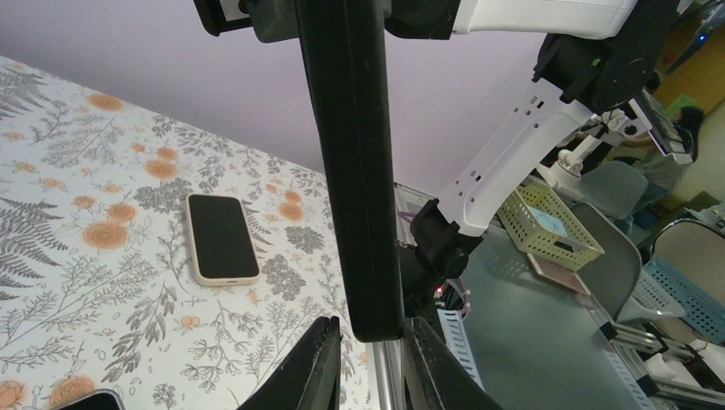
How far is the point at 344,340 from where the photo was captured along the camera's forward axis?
0.448 metres

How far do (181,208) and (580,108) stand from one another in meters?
0.489

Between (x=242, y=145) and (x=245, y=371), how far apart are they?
16.66 inches

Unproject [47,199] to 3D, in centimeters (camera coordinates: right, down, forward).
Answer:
(-35.1, -0.5, 40.5)

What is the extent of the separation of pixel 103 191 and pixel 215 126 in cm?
29.5

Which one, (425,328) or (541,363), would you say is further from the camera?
(541,363)

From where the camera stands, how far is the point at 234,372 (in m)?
0.358

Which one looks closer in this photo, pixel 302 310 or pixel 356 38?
pixel 356 38

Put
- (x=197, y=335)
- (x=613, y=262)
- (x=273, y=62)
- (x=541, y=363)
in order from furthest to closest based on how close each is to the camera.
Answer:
(x=613, y=262), (x=273, y=62), (x=541, y=363), (x=197, y=335)

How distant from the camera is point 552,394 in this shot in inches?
21.36

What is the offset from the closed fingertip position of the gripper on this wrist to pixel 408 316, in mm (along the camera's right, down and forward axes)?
(60, 123, 421)

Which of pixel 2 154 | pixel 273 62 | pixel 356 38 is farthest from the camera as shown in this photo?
pixel 273 62

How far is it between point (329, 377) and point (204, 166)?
0.557 metres

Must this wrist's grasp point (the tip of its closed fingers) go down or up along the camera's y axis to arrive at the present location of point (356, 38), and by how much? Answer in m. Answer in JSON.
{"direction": "up", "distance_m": 0.060}

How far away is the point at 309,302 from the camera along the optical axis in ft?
1.533

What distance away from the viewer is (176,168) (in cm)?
54.3

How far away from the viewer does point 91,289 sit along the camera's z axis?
0.354m

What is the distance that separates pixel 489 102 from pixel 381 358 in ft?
1.787

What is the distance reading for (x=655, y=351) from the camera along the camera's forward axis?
76.9cm

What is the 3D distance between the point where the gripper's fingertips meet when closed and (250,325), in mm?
350

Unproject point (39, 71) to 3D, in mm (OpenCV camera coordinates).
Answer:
(-501, -205, 566)

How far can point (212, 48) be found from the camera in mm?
631

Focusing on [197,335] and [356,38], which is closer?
[356,38]

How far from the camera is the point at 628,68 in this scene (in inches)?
13.56

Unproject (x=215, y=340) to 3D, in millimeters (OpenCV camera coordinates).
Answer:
(-151, 139, 374)

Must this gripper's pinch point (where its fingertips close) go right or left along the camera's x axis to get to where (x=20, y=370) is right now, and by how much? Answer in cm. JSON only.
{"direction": "left", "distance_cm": 26.8}

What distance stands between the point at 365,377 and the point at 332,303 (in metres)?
0.102
